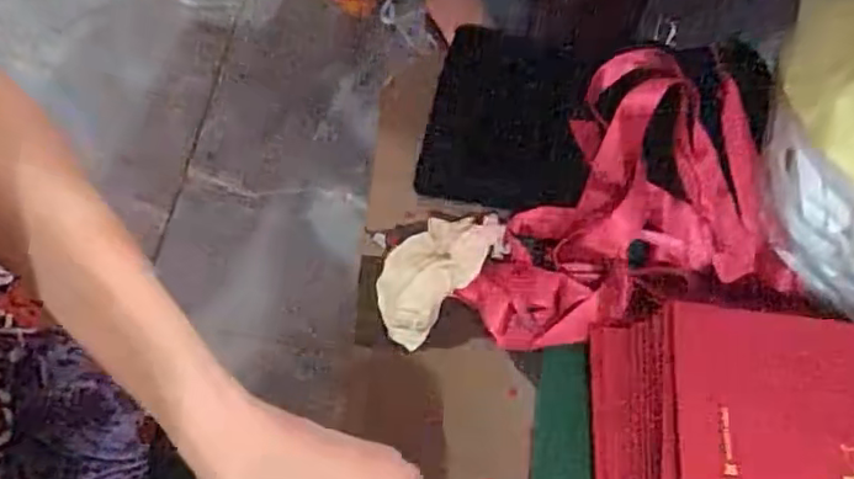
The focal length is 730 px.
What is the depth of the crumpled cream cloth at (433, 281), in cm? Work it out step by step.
Edge pixels: (495, 214), (393, 341)
Real span: about 9.3 cm
Span in pixels = sqrt((495 - 393)^2 + (341 - 214)^2) = 163 px
Depth = focal length * real span / span in pixels = 730 * 9.3 / 163 = 41.7 cm
